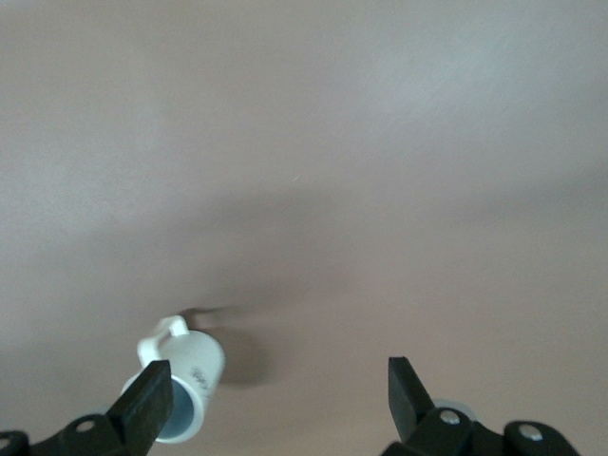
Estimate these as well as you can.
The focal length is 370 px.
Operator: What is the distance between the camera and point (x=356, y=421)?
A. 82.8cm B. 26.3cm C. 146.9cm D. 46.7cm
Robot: D
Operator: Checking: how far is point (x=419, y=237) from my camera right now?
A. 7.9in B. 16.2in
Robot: B
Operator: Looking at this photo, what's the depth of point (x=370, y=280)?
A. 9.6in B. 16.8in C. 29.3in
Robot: B
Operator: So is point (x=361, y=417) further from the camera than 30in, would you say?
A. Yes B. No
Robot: B
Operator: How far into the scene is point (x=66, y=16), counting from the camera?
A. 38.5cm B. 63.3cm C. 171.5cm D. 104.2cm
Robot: A
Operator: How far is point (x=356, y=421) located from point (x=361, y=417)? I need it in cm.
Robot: 0.8cm.
